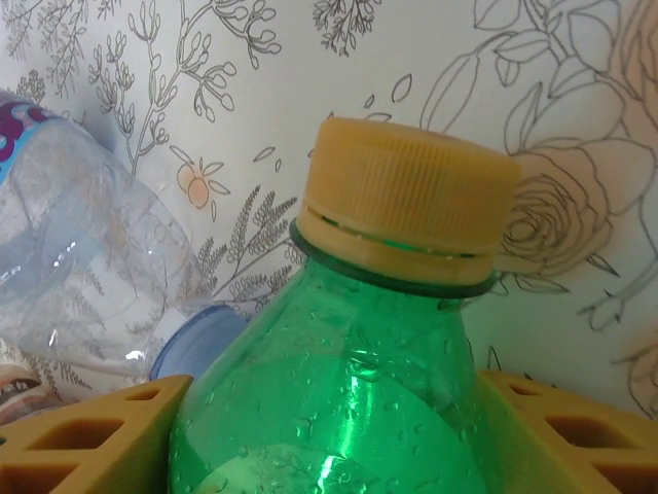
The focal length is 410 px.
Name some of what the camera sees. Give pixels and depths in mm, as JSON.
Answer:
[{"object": "green bottle", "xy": [344, 412], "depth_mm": 59}]

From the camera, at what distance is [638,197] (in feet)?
0.23

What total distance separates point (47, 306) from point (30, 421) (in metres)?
0.07

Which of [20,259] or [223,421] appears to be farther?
[20,259]

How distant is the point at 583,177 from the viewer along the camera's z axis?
76 mm

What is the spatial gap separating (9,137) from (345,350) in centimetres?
13.7

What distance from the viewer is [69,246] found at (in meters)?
0.13

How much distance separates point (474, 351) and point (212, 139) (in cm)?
9.9

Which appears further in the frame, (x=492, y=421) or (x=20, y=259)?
(x=20, y=259)

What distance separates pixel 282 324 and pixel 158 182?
10.5 centimetres

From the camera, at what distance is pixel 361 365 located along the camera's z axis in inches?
2.40

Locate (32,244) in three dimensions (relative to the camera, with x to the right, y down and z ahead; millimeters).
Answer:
(-95, -1, 128)

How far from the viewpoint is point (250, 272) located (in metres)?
0.13

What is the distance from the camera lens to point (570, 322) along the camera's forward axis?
0.267 ft

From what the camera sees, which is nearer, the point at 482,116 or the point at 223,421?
the point at 223,421

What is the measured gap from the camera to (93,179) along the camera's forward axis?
0.13 metres

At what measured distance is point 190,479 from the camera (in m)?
0.06

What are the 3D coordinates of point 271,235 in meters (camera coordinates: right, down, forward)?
(-0.018, -0.003, 0.122)
